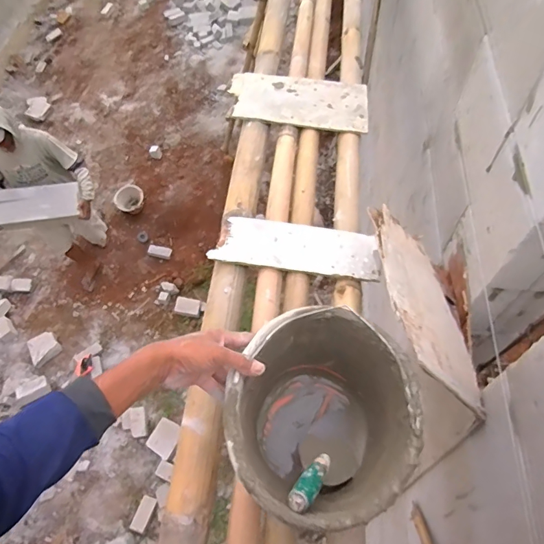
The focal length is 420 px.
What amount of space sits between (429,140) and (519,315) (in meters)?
0.632

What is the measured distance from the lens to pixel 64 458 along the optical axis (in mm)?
447

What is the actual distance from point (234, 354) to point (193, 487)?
27.3 centimetres

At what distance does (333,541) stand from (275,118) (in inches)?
37.34

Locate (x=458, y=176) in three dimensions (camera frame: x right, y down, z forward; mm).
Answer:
(434, -223, 983)

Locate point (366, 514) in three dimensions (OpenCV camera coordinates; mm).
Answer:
(112, 286, 507)

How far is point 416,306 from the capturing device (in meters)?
0.730

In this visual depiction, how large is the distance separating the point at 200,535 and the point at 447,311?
0.595 metres

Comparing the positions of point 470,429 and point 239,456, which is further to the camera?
point 470,429

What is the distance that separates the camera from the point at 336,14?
159.7 centimetres

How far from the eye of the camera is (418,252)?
0.894 meters

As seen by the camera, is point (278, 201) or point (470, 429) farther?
point (278, 201)

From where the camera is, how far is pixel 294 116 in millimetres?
1136

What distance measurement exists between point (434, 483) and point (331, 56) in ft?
4.884

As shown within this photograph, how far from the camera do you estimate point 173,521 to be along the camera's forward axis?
65.6 centimetres

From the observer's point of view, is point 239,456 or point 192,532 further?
point 192,532

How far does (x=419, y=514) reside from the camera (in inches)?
43.37

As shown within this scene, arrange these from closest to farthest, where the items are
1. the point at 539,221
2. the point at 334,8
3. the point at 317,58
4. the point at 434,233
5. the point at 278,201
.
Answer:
the point at 539,221 → the point at 278,201 → the point at 434,233 → the point at 317,58 → the point at 334,8

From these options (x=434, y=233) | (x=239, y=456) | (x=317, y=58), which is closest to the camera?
(x=239, y=456)

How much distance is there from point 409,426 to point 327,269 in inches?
16.09

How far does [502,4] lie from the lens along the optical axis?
0.796 meters

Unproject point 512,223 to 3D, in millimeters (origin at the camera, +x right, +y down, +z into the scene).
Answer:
(392, -80, 689)

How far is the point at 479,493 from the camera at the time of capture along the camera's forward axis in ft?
2.558
